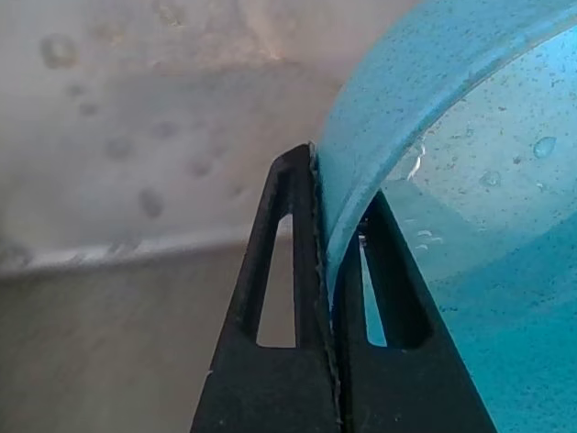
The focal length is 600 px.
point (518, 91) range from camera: 16 cm
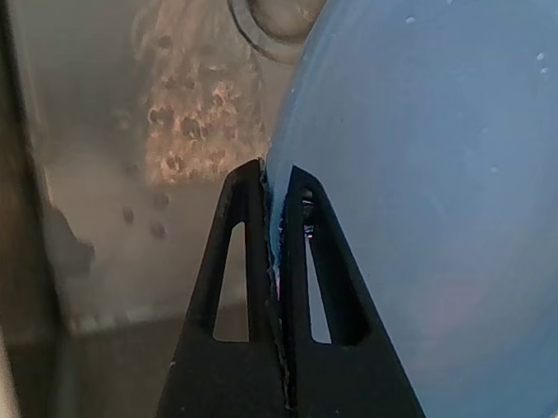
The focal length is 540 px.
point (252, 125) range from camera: 48 cm
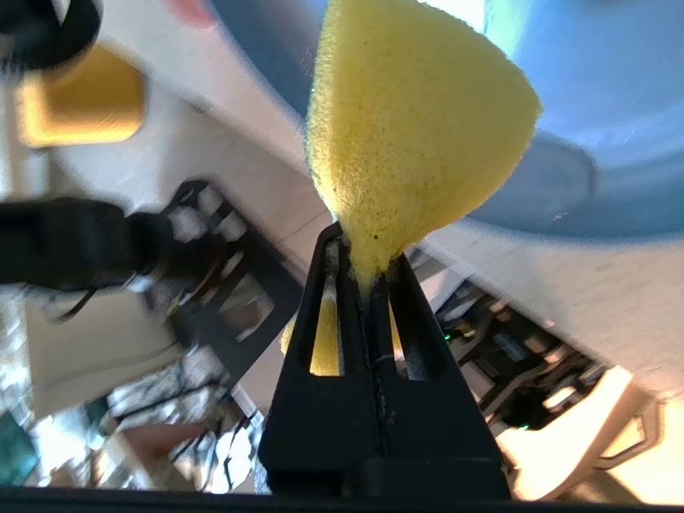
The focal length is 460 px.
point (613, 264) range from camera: 28 cm
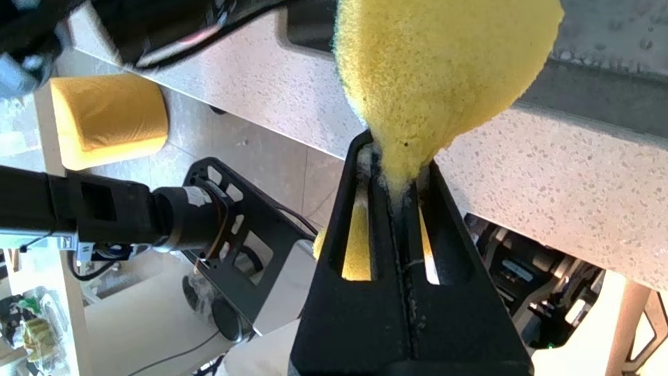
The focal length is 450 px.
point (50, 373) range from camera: 157 cm
